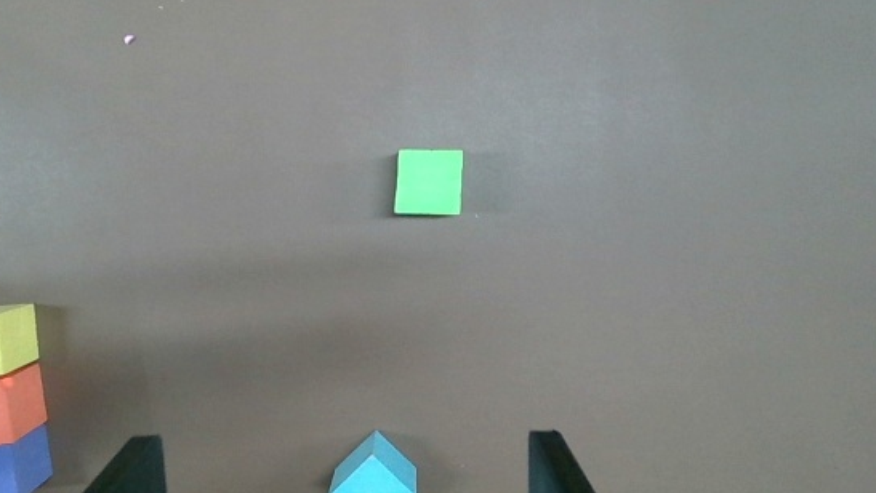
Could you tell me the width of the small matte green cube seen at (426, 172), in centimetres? It's about 5.8cm across.
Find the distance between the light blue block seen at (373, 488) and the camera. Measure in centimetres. Roughly 58.2cm from the viewpoint.
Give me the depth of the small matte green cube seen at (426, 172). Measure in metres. 0.562m or so.
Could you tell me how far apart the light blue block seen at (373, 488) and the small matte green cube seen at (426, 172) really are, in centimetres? Close to 30.2cm.
